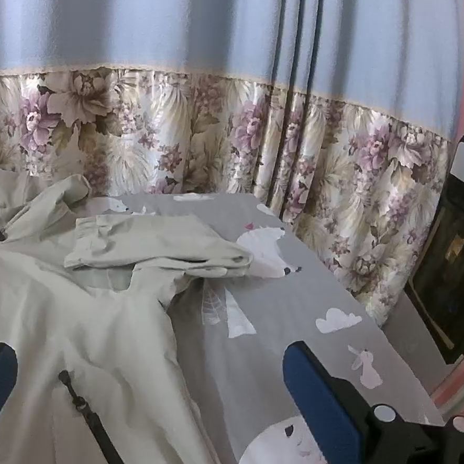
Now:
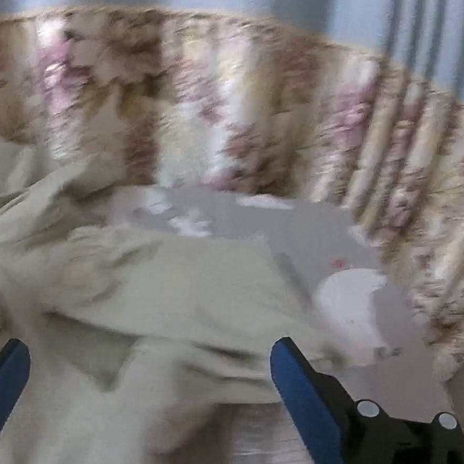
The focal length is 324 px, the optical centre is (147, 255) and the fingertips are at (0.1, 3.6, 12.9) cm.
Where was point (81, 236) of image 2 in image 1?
[82, 222]
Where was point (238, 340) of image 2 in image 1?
[193, 251]
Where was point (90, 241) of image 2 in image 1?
[89, 224]
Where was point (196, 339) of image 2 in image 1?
[168, 255]
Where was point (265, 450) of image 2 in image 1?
[224, 319]
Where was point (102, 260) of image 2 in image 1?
[100, 232]
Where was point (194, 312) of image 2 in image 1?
[163, 245]
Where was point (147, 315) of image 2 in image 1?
[136, 252]
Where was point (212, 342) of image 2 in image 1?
[178, 255]
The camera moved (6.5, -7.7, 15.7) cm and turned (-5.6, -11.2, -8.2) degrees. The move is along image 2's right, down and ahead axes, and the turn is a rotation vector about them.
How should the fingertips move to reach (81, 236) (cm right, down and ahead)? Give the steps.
In image 1: (82, 222)
Lens distortion: small
Without the rotation = (82, 222) rotated by (5.6, 11.2, 8.2) degrees = (153, 186)
Parallax in x = 153 - 81 = 72 px
Pixels from centre = 153 - 147 = 6 px
Depth = (focal length * move right - pixels from centre * move ahead) / parallax = (324 * 6.5 - 6 * 15.7) / 72 = (2106 - 94.2) / 72 = 2011.8 / 72 = 27.9 cm
Right of the camera = (x - centre x) * depth / focal length = (81 - 147) * 27.9 / 324 = -5.7 cm
Down from the camera = (y - centre y) * depth / focal length = (236 - 255) * 27.9 / 324 = -1.6 cm
From the fingertips = (right, down, depth) - fingertips = (-5.7, -1.6, 27.9) - (0.1, 3.6, 12.9) = (-5.8, -5.2, 15.0) cm
Between the fingers? no
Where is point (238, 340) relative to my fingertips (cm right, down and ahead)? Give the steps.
In image 1: (193, 251)
Lens distortion: small
Without the rotation = (193, 251) rotated by (5.6, 11.2, 8.2) degrees = (263, 230)
Parallax in y = 230 - 340 = -110 px
Pixels from centre = 230 - 255 = -25 px
Depth = (focal length * move down - pixels from centre * move ahead) / parallax = (324 * (-7.7) - (-25) * 15.7) / (-110) = (-2494.8 - (-392.5)) / (-110) = -2102.3 / (-110) = 19.1 cm
Right of the camera ~ 5.6 cm
Down from the camera ~ 5.3 cm
From the fingertips = (right, down, depth) - fingertips = (5.6, 5.3, 19.1) - (0.1, 3.6, 12.9) = (5.5, 1.7, 6.2) cm
Between the fingers? no
